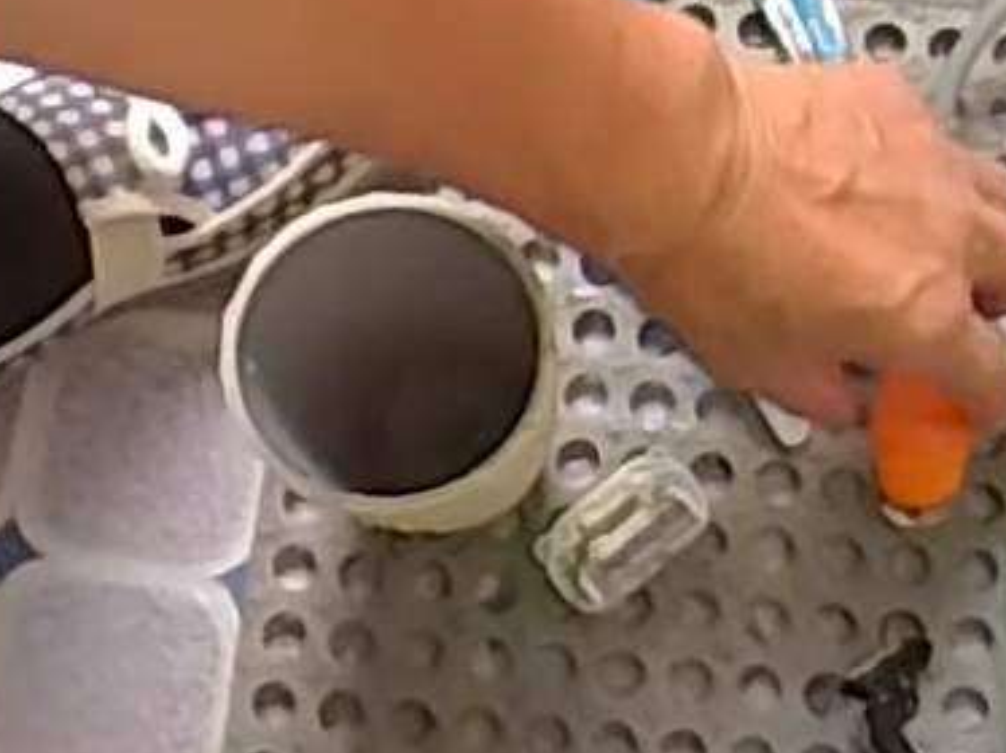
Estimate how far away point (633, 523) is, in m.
0.550
